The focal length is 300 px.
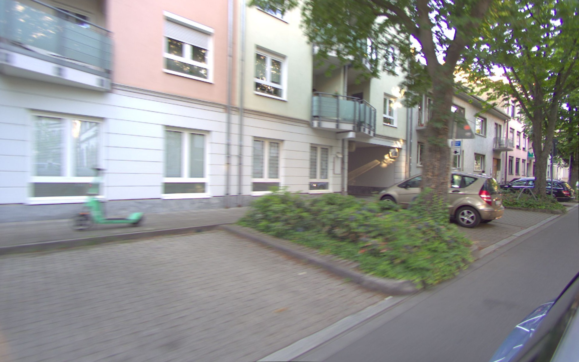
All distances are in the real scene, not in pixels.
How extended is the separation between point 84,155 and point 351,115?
9433 mm

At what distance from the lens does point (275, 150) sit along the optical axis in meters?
11.2

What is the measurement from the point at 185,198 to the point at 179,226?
255cm

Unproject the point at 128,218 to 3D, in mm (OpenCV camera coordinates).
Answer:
(-3161, 799, 6009)

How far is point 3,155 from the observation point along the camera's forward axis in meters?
6.20

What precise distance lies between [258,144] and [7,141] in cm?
661

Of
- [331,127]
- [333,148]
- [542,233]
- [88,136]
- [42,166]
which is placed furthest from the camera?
[333,148]

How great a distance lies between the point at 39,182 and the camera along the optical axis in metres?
6.70

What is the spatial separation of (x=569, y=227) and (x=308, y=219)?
8450 mm

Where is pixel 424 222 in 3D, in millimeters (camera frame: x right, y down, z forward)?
(2548, 801, 5511)

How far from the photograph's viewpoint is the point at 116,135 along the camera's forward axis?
297 inches

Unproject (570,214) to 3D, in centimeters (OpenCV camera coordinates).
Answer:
(1197, 148, 1260)

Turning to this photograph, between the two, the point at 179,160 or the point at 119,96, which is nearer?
the point at 119,96

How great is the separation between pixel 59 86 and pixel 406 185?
10088 mm

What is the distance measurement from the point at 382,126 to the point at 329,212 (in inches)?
442

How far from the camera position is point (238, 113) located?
32.4 ft

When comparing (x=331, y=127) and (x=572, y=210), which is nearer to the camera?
(x=331, y=127)

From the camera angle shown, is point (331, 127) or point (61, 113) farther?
point (331, 127)

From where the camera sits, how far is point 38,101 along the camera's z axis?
257 inches

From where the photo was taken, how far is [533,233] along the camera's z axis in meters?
8.16

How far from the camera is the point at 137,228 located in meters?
5.91

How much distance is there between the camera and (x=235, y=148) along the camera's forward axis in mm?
9835

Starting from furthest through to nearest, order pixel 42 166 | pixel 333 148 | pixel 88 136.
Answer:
1. pixel 333 148
2. pixel 88 136
3. pixel 42 166
